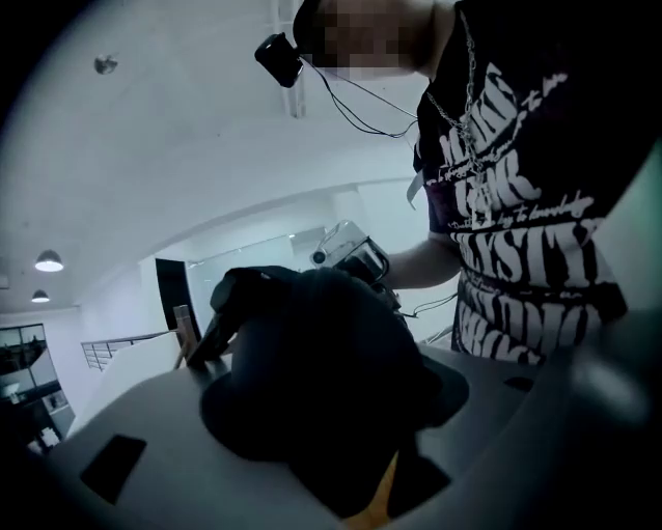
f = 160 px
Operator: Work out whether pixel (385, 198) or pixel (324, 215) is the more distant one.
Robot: pixel (324, 215)
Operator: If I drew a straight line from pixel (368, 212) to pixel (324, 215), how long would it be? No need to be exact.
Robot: roughly 187 centimetres
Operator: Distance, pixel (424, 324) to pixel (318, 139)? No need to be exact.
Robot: roughly 271 centimetres
